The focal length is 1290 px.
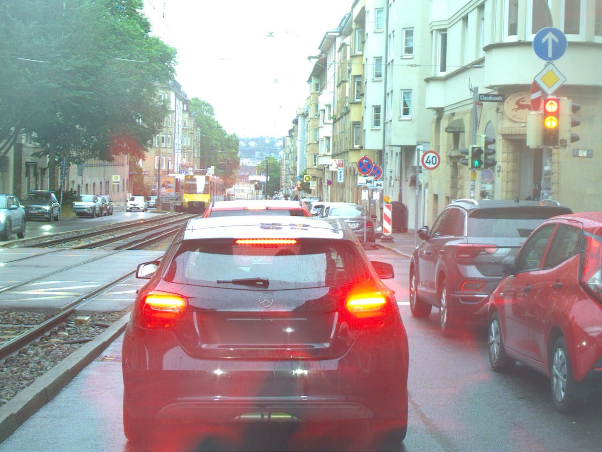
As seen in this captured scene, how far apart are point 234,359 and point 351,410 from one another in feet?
2.46

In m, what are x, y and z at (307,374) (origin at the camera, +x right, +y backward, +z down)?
(0.04, -7.56, 0.86)

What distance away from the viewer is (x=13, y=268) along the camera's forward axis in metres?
25.4

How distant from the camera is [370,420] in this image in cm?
757

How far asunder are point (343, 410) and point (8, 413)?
2.65 meters

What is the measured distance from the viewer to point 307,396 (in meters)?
7.54

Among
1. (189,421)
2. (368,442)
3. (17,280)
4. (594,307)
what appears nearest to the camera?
(189,421)

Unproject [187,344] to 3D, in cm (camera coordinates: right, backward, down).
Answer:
(-66, -750, 69)

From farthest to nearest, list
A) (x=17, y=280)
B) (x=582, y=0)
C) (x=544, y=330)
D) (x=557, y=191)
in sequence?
(x=582, y=0)
(x=557, y=191)
(x=17, y=280)
(x=544, y=330)

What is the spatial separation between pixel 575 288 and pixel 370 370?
236 centimetres

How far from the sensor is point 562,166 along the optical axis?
34.5 meters

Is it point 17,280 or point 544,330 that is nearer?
point 544,330

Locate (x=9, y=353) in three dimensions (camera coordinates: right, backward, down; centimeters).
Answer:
(-283, -1252, 123)

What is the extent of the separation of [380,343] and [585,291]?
88.6 inches

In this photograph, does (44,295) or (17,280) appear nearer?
(44,295)

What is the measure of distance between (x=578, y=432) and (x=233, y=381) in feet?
8.62

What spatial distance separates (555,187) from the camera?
35632 mm

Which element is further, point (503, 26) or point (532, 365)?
point (503, 26)

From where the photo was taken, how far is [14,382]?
35.3 ft

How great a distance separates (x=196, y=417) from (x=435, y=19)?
50.5 metres

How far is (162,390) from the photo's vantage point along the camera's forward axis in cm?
757

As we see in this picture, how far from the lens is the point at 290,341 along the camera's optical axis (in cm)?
760

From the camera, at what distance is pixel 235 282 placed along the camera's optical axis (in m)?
7.60
